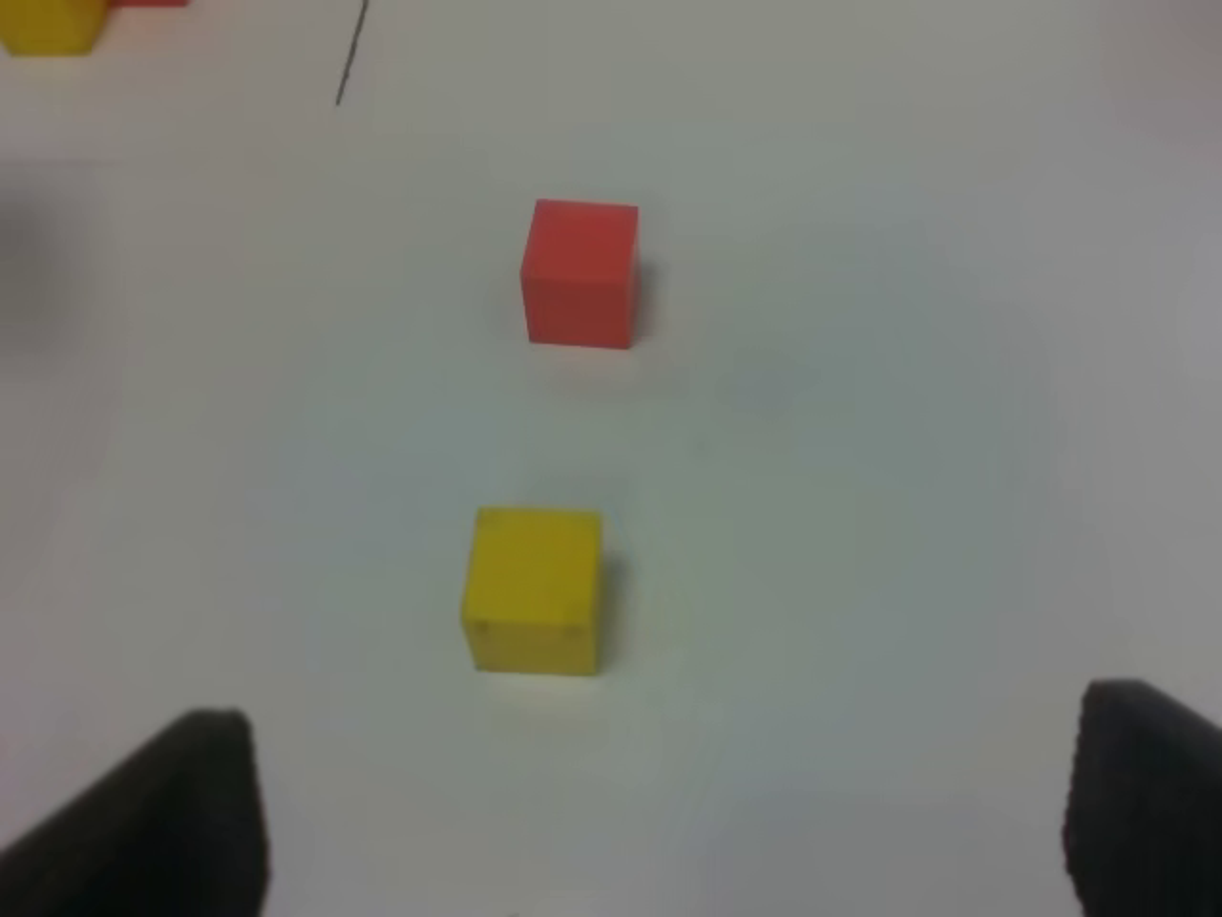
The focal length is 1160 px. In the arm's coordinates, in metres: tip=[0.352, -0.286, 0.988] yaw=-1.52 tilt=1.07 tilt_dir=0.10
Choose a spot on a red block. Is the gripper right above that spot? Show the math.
Red block: pixel (583, 274)
Going straight down, the gripper lands: below the image
Error right in the image ~ -0.020 m
Error up in the image ~ 0.275 m
Image right, in the arm's axes = (cos(yaw), sin(yaw)) = (cos(-1.52), sin(-1.52)) = (0.051, -0.999)
Image up, in the arm's axes = (-sin(yaw), cos(yaw)) = (0.999, 0.051)
Move = error right * image right + error up * image up = -0.020 * (0.051, -0.999) + 0.275 * (0.999, 0.051) = (0.274, 0.034) m
New position = tip + move = (0.352, -0.286) + (0.274, 0.034) = (0.626, -0.252) m
Distance to move = sqrt(0.274**2 + 0.034**2) = 0.276 m
Lined up (within 0.02 m)? 0.276 >= 0.02, so no
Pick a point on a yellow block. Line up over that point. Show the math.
Yellow block: pixel (535, 591)
Going straight down, the gripper lands: below the image
Error right in the image ~ -0.036 m
Error up in the image ~ 0.142 m
Image right, in the arm's axes = (cos(yaw), sin(yaw)) = (cos(-1.52), sin(-1.52)) = (0.051, -0.999)
Image up, in the arm's axes = (-sin(yaw), cos(yaw)) = (0.999, 0.051)
Move = error right * image right + error up * image up = -0.036 * (0.051, -0.999) + 0.142 * (0.999, 0.051) = (0.140, 0.043) m
New position = tip + move = (0.352, -0.286) + (0.140, 0.043) = (0.492, -0.243) m
Distance to move = sqrt(0.140**2 + 0.043**2) = 0.146 m
Lined up before moving (within 0.02 m)? 0.146 >= 0.02, so no
